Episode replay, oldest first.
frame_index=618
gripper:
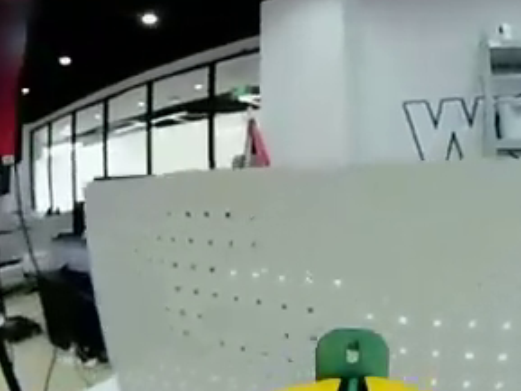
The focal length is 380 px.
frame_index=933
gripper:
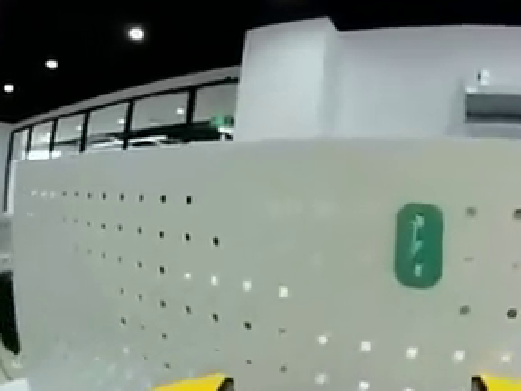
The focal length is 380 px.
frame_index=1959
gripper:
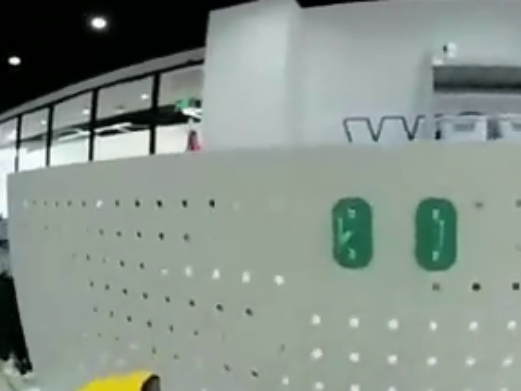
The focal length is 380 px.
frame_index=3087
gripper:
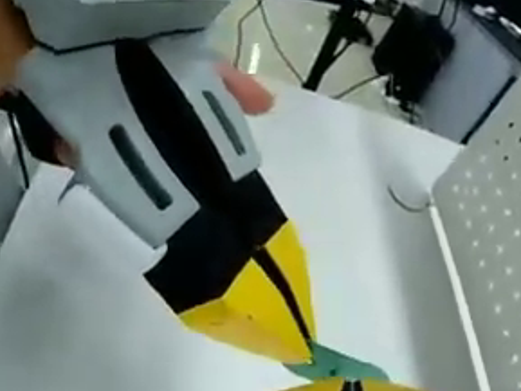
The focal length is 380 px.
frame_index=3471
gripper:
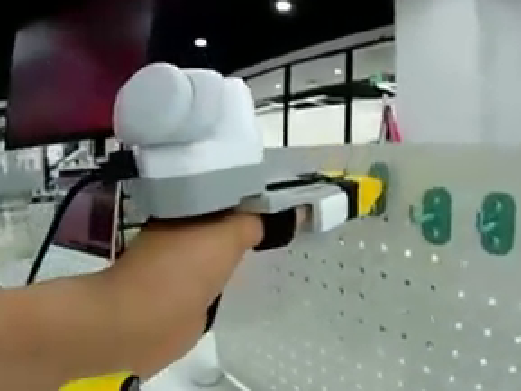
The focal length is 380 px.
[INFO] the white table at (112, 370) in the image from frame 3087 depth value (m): 0.2
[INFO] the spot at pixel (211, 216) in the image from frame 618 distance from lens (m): 0.3
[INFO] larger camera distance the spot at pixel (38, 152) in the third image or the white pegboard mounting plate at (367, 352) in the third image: spot at pixel (38, 152) in the third image
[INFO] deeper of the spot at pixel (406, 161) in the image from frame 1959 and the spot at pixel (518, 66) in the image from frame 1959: spot at pixel (518, 66) in the image from frame 1959
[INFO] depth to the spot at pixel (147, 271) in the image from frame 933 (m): 0.3
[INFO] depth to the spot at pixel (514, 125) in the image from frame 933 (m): 2.1
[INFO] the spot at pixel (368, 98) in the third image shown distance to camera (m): 2.6
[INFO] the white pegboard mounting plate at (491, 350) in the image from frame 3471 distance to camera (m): 0.2
